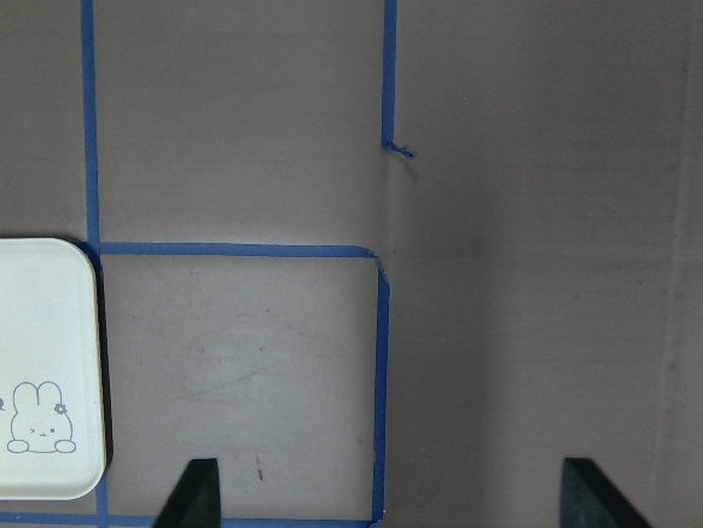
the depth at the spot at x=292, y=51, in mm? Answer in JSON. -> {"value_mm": 443}
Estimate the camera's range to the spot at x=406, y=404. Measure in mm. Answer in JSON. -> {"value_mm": 475}
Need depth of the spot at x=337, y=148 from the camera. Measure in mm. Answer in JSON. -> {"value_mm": 451}
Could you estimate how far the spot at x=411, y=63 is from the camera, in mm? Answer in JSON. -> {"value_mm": 443}
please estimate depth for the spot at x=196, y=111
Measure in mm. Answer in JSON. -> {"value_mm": 449}
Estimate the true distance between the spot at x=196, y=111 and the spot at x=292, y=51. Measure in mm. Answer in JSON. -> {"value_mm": 91}
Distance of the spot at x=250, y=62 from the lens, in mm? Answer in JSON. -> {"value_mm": 444}
